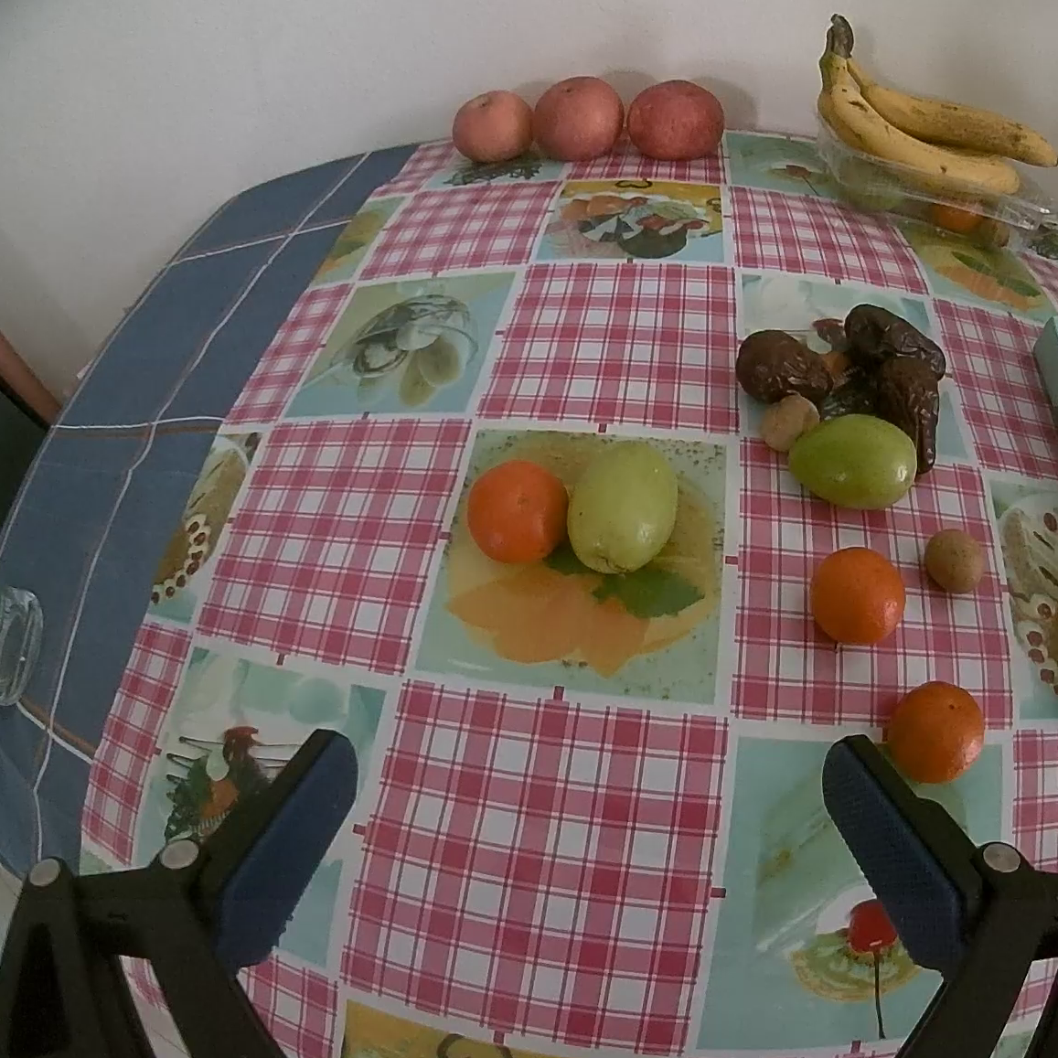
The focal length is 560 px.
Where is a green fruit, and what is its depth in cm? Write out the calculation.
Position in the image: (623, 502)
Edges: (615, 572), (630, 441)
Size in pixels = sqrt((630 - 615)^2 + (572 - 441)^2) = 132 px
Actual size ≈ 4.9 cm
Distance from the camera = focal length * actual size / size in pixels = 560 * 4.9 / 132 = 20.8 cm
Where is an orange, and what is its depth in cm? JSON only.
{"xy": [857, 593], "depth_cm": 17.5}
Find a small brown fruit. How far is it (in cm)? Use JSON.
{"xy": [953, 556], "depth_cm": 18.2}
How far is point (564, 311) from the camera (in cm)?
28.3
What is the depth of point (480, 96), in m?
0.347
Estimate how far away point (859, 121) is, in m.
0.248
